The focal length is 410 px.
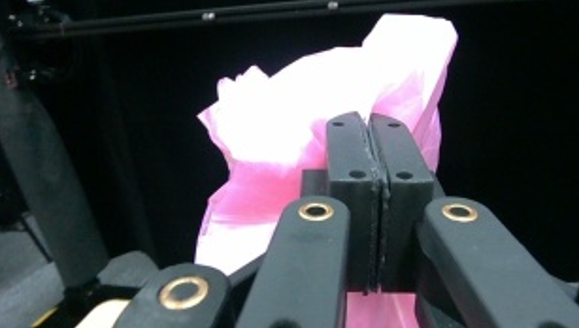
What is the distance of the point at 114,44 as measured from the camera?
1.22m

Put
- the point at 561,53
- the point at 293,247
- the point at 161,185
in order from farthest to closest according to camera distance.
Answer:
the point at 161,185 > the point at 561,53 > the point at 293,247

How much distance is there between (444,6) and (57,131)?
124.2cm

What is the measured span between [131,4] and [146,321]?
1282 mm

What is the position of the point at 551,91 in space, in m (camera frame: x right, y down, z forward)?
(0.654, -0.181, 0.949)

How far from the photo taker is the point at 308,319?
5.3cm

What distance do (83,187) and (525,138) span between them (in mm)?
1426

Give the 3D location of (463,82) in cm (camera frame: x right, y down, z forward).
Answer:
(44.6, -21.0, 100.0)

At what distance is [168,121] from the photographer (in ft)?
4.22

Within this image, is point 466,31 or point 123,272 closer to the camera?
point 466,31

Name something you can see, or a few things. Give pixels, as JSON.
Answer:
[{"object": "bag", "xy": [308, 134]}]

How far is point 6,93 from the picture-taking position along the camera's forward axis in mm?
1279

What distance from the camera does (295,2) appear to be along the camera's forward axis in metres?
0.97

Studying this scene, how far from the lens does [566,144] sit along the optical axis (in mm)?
989

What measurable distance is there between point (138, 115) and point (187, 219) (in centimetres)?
38.6

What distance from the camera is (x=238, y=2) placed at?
107.4 centimetres

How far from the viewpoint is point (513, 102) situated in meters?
0.99

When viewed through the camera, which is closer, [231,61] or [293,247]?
[293,247]
